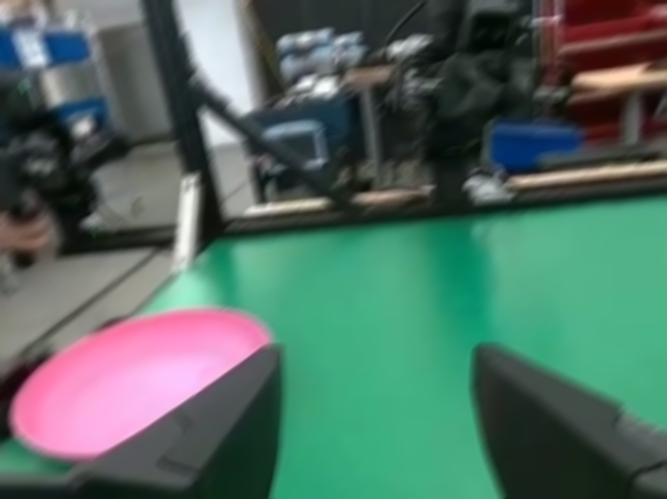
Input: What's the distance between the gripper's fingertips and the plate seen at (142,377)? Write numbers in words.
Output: Three hundred seventy-nine millimetres
